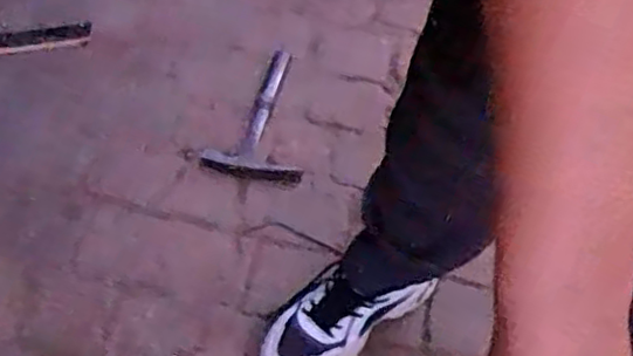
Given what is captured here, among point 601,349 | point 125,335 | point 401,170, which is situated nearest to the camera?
point 601,349

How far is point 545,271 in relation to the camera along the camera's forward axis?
1.038ft

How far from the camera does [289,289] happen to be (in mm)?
987

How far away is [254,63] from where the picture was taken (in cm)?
123.0

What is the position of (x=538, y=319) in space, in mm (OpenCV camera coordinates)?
(93, 59, 316)

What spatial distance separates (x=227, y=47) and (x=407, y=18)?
0.337 metres

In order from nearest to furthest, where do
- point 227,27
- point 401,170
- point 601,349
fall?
point 601,349, point 401,170, point 227,27

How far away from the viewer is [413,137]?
780 mm

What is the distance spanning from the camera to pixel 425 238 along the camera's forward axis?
2.673 feet

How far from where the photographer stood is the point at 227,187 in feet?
3.548

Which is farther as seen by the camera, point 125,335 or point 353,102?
point 353,102

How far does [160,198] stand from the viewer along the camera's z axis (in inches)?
41.92

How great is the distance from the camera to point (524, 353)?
31.5cm

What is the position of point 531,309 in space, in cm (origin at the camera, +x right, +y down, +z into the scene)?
(9.0, 5.5, 31.7)

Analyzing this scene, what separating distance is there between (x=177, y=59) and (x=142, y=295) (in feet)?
1.423

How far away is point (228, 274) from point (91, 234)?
0.200 m

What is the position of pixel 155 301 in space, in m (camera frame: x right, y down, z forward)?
(-0.213, 0.163, 0.956)

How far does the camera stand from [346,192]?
109.2cm

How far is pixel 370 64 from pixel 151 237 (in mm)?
487

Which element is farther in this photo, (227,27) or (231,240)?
(227,27)

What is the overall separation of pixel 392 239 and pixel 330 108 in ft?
1.407

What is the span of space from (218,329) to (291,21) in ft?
1.966
